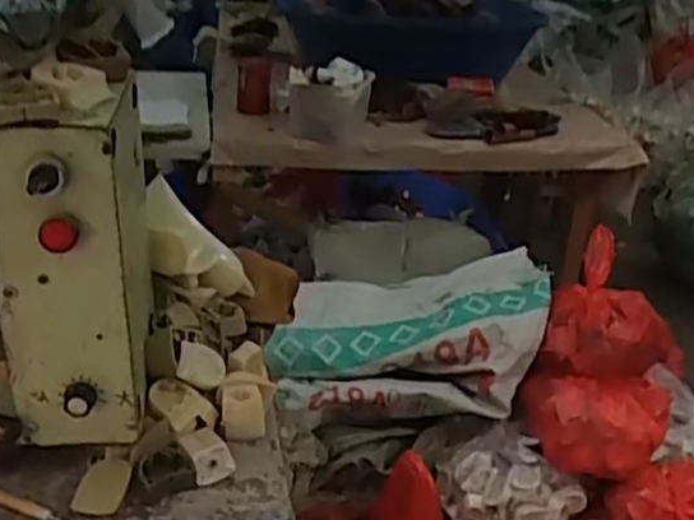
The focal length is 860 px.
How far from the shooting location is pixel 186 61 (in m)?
2.794

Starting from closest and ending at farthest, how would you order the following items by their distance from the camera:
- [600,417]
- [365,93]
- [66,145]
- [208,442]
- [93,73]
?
[66,145]
[93,73]
[208,442]
[600,417]
[365,93]

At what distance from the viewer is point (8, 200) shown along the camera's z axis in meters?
0.622

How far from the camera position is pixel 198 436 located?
0.763 metres

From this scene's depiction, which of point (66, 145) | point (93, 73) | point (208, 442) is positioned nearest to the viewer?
point (66, 145)

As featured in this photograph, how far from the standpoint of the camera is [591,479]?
132.5 centimetres

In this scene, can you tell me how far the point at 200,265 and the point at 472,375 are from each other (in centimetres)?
60.1

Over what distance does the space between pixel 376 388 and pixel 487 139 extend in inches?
22.81

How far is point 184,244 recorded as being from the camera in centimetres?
83.3

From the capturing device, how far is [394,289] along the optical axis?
58.67 inches

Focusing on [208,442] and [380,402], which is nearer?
[208,442]

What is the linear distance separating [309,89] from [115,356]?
2.912 feet

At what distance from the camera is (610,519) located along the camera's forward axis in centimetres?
124.8

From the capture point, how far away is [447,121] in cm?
176.3

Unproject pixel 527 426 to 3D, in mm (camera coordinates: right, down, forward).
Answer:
(275, 254, 1326)

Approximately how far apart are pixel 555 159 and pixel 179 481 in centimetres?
120.6

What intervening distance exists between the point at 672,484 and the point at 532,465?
0.199m

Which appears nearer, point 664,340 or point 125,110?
point 125,110

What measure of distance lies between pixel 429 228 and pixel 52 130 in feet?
3.382

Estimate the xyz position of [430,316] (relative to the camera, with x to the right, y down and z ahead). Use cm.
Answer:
(13.0, 8.9, 134.9)

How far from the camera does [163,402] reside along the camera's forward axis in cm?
77.3

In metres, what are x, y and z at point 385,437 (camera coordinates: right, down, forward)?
(0.061, 0.280, 1.358)
